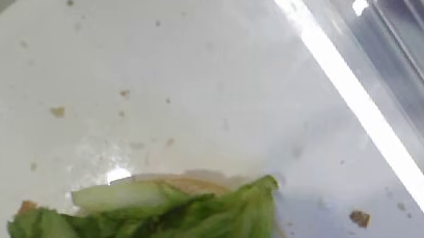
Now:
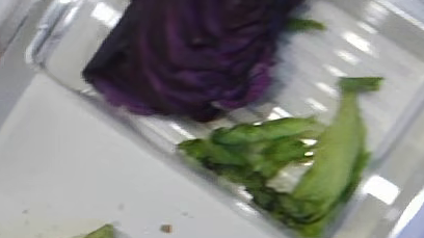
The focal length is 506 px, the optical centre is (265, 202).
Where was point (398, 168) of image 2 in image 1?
out of view
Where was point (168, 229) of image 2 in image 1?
[367, 221]
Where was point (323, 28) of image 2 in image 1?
out of view
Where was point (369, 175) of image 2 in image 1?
out of view
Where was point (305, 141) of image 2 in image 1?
out of view
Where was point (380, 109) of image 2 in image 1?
out of view
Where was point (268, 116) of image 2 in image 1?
out of view
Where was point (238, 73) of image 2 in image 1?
out of view
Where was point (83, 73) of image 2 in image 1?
out of view
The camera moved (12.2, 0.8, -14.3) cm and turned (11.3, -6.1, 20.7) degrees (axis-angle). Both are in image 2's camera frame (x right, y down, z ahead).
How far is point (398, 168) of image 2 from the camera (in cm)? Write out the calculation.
Match in image 1: out of view, so can't triangulate
Depth ≈ 30.1 cm
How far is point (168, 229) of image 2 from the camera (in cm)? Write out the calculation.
Match in image 1: (367, 221)
Lens distortion: small
Corrected for the turn = (367, 221) rotated by (-11.3, 6.1, -20.7) degrees = (445, 273)
Parallax in x = 445 - 168 = 277 px
Pixels from centre = 445 - 265 = 180 px
Depth = (focal length * move right - pixels from centre * move ahead) / parallax = (506 * 12.2 - 180 * (-14.3)) / 277 = (6173.2 - (-2574)) / 277 = 8747.2 / 277 = 31.6 cm
